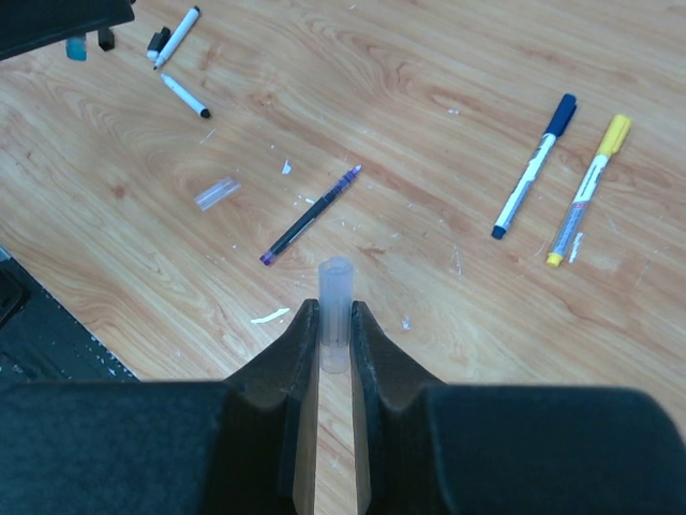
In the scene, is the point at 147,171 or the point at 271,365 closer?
the point at 271,365

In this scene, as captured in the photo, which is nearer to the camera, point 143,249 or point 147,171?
point 143,249

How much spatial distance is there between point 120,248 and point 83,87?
0.211 meters

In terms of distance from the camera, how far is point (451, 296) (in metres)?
0.327

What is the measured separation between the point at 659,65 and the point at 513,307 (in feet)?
0.810

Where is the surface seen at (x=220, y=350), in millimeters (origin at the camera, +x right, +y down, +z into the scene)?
(-100, 80, 348)

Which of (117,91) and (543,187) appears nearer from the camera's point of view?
(543,187)

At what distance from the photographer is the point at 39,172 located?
0.439m

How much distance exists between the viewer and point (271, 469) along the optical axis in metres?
0.056

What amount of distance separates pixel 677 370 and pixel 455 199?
0.198 metres

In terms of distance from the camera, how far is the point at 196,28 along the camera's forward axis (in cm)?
45.8

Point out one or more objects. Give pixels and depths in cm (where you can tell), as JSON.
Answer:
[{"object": "dark purple uncapped pen", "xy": [312, 215], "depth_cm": 36.1}, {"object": "loose clear cap", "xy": [217, 193]}, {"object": "clear pen cap", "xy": [334, 311]}, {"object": "dark-blue-capped pen", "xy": [533, 165], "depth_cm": 33.6}, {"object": "yellow-capped pen", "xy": [586, 188], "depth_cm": 32.4}]

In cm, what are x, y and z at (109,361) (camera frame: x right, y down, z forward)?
(-20.2, 9.3, 36.2)

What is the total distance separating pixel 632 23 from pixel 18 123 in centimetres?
63.3

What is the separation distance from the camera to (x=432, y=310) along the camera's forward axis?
1.072 ft

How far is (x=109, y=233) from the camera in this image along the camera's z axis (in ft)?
1.315

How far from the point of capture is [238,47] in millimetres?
440

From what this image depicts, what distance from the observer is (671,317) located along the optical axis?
11.66 inches
